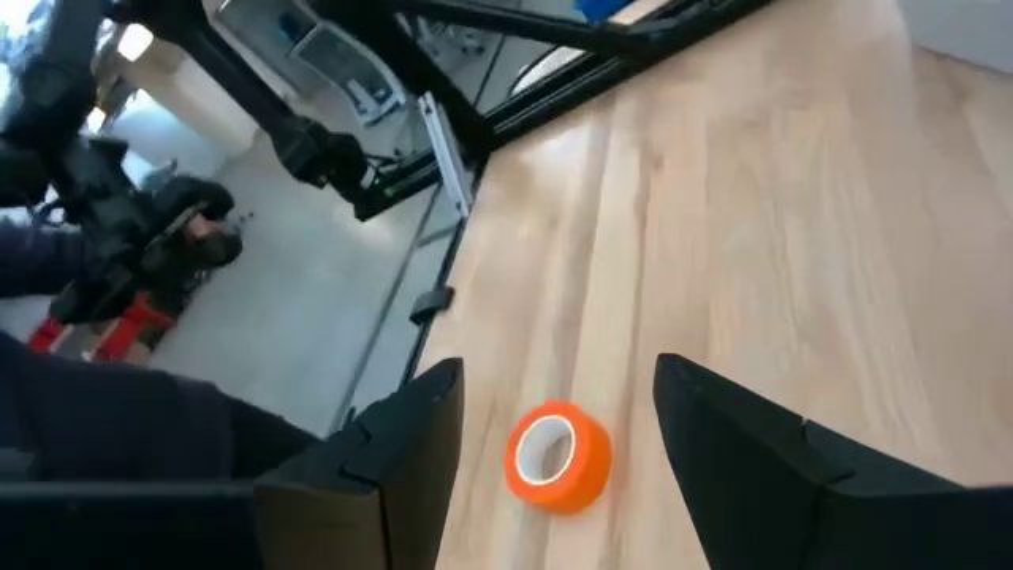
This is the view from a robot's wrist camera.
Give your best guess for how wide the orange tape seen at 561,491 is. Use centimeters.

A grasp on the orange tape seen at 561,491 requires a jaw opening of about 6.4 cm.

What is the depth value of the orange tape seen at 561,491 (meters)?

The orange tape seen at 561,491 appears at a camera distance of 0.277 m.

